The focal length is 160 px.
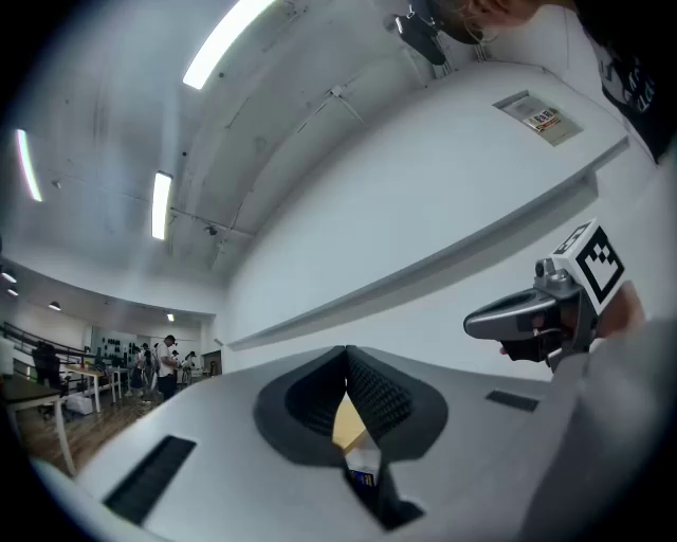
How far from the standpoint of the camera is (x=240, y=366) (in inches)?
91.60

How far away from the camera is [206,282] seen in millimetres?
2936

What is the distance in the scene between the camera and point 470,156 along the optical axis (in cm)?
67.8

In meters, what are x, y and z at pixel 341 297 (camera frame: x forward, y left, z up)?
(1.078, -0.002, -0.198)

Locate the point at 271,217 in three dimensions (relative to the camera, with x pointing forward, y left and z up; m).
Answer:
(2.248, 1.054, 0.783)

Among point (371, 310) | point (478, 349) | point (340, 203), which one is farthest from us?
point (340, 203)

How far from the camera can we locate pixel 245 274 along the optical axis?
94.90 inches

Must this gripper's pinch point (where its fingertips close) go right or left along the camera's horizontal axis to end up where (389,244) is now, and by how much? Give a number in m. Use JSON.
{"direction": "right", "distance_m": 0.280}

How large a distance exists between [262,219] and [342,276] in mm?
1906

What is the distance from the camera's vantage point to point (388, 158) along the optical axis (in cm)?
107.1

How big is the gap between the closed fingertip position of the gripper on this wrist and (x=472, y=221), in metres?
0.88

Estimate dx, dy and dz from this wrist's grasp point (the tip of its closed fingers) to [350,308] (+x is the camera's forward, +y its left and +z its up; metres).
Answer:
(1.057, -0.065, -0.242)

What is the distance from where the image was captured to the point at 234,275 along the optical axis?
2921 millimetres

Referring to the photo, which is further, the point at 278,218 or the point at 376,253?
the point at 278,218

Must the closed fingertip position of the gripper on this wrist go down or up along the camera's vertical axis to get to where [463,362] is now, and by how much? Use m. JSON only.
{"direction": "down", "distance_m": 0.427}

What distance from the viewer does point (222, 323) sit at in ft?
9.34

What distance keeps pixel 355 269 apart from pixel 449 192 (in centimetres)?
72.2

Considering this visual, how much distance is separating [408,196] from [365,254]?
459 mm

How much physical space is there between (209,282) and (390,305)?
12.559ft

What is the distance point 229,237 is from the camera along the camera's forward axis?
2.40 meters

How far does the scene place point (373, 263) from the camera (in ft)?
3.11

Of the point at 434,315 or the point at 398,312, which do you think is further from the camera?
the point at 398,312

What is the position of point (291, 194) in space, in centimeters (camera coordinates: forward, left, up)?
(198.8, 66.6, 101.0)

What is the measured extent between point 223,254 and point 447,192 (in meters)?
3.54

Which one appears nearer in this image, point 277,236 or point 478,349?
point 478,349

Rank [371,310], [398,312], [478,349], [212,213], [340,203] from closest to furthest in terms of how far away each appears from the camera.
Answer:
[478,349] < [398,312] < [371,310] < [340,203] < [212,213]

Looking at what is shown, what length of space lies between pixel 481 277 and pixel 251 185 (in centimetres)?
264.0
